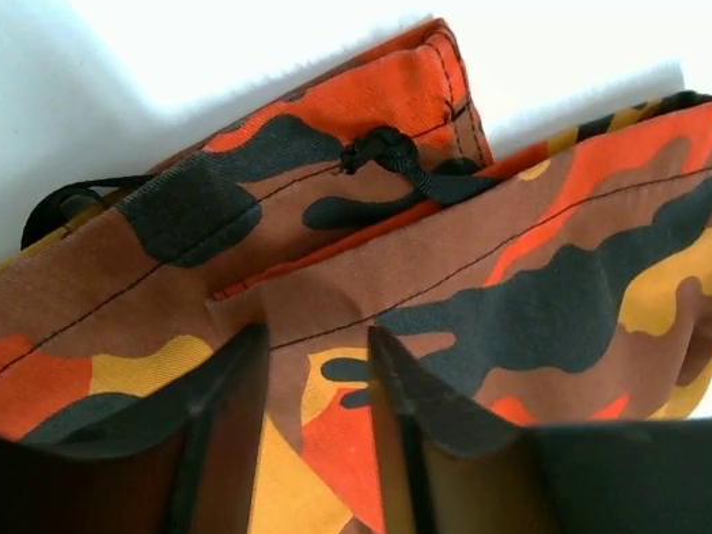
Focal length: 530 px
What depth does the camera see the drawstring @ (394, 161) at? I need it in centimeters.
13.7 centimeters
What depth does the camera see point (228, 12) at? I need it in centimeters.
12.3 centimeters
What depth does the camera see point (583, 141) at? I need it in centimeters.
15.8 centimeters
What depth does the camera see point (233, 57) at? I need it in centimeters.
12.7 centimeters
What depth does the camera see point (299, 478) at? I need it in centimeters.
18.0 centimeters
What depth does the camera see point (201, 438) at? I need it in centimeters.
8.0 centimeters
